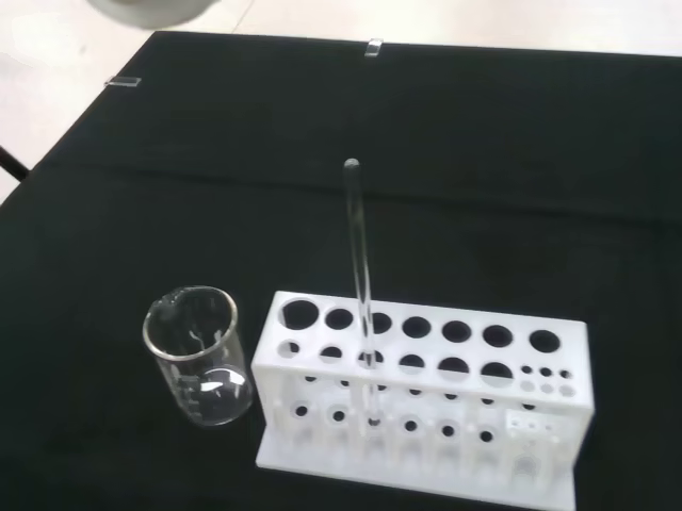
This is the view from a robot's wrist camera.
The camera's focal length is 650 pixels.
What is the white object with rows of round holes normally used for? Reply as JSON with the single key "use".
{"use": "holding test tubes upright"}
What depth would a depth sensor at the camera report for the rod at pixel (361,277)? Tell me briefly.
15.8 in.
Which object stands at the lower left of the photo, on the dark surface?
A clear glass beaker
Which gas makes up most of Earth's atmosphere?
Nitrogen
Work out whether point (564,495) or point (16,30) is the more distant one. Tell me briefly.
Looks like point (16,30).
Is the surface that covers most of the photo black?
Yes, it is black
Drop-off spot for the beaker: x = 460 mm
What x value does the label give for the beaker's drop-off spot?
The label gives an x value of 460 mm.
